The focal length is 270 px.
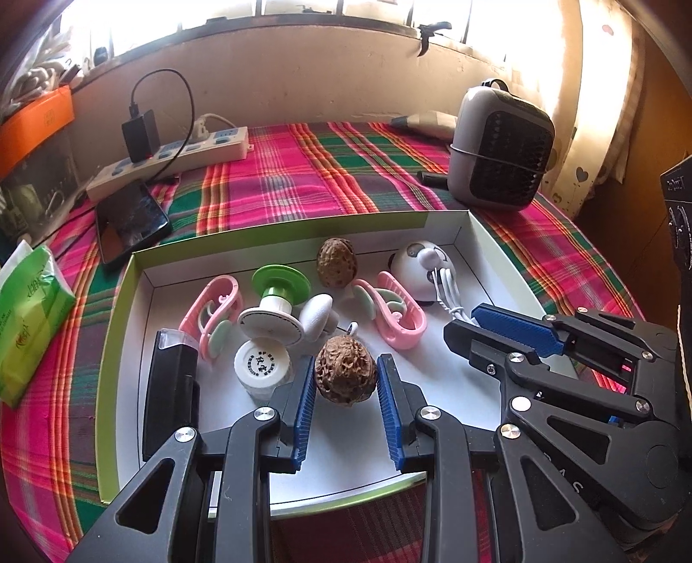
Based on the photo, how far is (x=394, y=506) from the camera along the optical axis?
9.4 centimetres

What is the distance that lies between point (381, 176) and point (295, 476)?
28.0cm

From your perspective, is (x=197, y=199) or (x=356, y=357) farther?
(x=197, y=199)

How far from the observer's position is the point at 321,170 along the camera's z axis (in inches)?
10.76

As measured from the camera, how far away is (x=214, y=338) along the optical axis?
0.408 feet

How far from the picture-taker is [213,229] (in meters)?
0.19

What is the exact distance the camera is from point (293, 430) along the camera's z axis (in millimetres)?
73

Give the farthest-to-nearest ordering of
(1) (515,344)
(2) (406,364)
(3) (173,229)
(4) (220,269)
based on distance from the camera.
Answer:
(3) (173,229)
(4) (220,269)
(2) (406,364)
(1) (515,344)

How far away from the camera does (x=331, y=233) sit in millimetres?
166

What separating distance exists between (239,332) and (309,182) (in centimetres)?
17.2

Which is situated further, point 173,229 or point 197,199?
point 197,199

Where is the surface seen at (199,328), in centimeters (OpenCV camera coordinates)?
(-8.1, 1.8, 13.1)

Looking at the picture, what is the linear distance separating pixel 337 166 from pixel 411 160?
11.1 cm

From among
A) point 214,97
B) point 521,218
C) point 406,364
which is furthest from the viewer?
point 214,97

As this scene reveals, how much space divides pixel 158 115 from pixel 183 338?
0.46m

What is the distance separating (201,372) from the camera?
0.12 metres

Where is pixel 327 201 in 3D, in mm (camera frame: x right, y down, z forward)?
(-16, -84, 231)

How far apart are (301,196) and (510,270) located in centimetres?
18.7

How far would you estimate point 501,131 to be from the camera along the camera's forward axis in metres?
0.18

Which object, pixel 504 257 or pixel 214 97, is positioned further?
pixel 214 97

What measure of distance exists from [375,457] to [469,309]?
0.11m

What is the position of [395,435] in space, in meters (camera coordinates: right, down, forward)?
(0.015, 0.043, 0.073)

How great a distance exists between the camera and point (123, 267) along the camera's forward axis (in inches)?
6.54
